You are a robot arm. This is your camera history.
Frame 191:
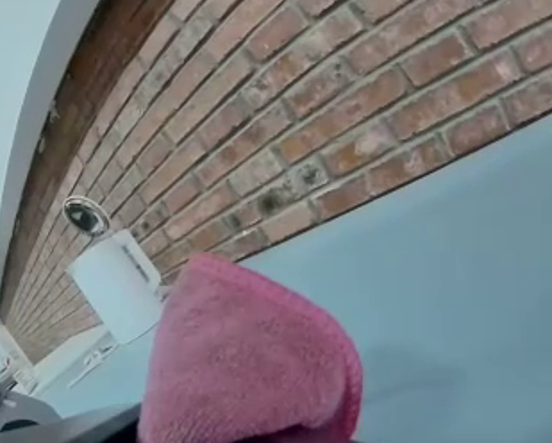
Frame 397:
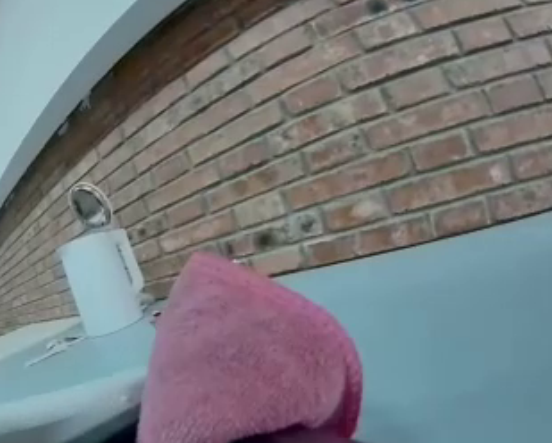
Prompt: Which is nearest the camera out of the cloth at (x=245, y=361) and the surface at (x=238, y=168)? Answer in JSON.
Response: {"answer": "cloth at (x=245, y=361)"}

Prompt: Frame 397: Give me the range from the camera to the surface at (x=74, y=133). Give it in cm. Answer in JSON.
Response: {"answer_cm": 73.7}

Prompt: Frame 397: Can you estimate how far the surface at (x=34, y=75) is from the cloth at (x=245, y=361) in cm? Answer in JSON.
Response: {"answer_cm": 101.0}

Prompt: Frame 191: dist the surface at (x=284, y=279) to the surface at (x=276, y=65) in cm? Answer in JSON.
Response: {"answer_cm": 35.5}

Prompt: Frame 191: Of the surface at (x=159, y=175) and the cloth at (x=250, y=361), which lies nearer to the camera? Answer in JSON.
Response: {"answer": "cloth at (x=250, y=361)"}

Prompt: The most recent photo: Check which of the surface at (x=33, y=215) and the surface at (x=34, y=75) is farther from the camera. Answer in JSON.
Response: {"answer": "surface at (x=33, y=215)"}

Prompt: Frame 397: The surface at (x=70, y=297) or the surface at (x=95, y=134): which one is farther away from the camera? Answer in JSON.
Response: {"answer": "surface at (x=70, y=297)"}

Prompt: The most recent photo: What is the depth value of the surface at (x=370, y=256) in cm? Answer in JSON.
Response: {"answer_cm": 53.2}

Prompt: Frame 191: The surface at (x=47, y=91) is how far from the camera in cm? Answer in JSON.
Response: {"answer_cm": 53.0}

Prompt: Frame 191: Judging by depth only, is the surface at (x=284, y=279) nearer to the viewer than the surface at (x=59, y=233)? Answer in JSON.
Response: {"answer": true}

